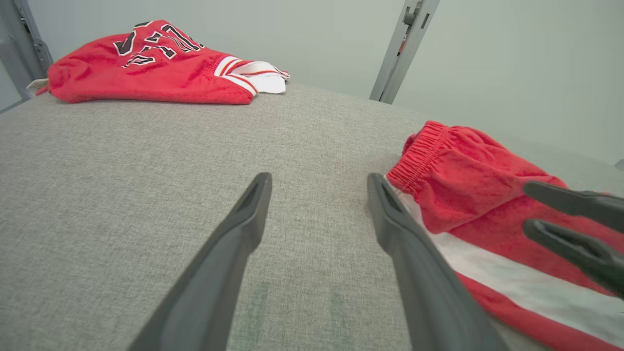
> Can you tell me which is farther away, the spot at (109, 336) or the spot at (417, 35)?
spot at (417, 35)
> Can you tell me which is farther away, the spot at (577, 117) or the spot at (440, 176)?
spot at (577, 117)
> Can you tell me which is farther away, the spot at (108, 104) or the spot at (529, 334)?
spot at (108, 104)
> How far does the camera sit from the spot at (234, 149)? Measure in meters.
0.232
